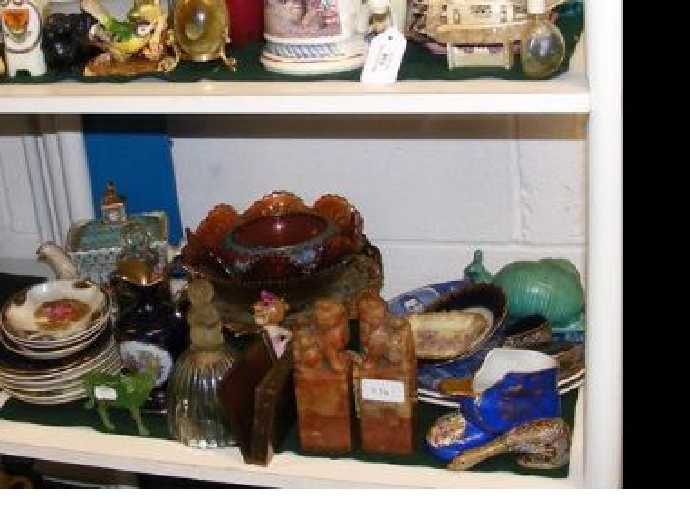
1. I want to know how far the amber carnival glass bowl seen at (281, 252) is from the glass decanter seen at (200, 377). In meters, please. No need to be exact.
Roughly 0.2 m in a straight line.
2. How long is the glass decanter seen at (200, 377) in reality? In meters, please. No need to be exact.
Best guess, 0.2 m.
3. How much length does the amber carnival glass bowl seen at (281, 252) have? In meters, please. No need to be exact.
0.2 m or so.
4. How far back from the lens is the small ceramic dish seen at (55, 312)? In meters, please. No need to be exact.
Roughly 2.0 m.
